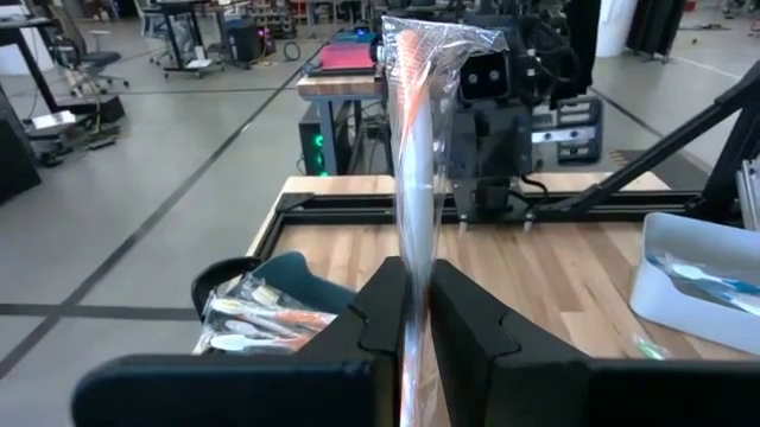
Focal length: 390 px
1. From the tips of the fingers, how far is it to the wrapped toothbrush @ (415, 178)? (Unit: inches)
1.2
